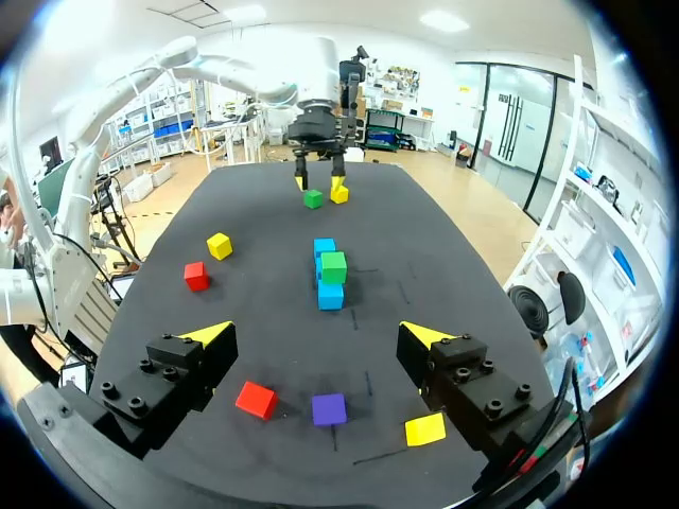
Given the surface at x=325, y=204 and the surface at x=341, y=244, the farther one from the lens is the surface at x=325, y=204.
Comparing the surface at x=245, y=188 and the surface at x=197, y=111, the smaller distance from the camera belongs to the surface at x=245, y=188.
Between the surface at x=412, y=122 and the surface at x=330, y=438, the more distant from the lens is the surface at x=412, y=122.
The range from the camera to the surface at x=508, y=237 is 1843 mm.
